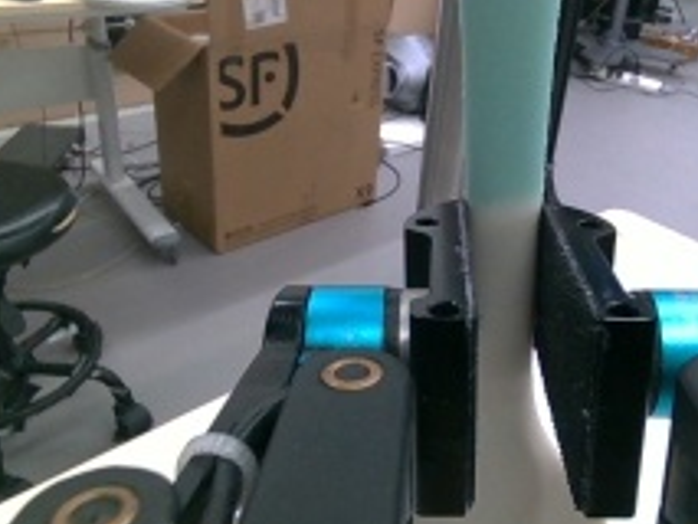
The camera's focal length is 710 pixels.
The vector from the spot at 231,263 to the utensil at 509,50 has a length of 177 centimeters.
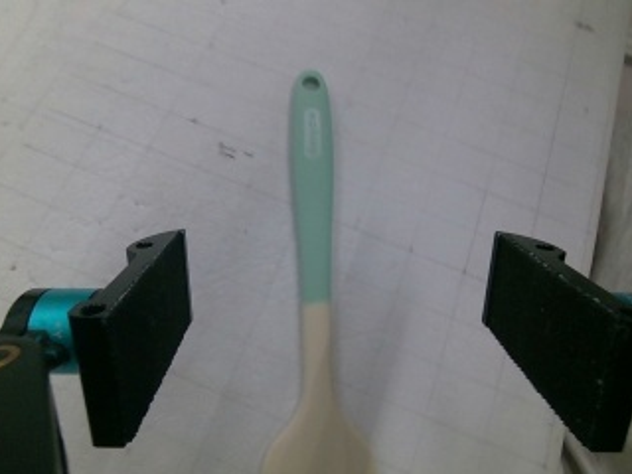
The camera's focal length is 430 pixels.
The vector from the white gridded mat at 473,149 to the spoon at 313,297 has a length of 10 centimeters.
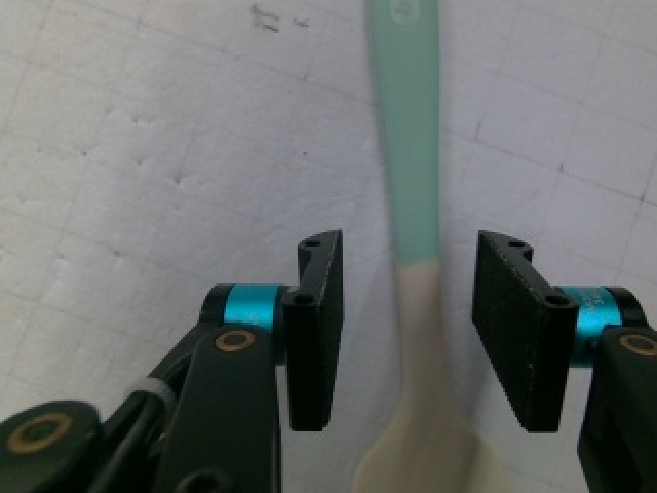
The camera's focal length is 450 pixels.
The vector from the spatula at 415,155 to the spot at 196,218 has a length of 6 centimeters.
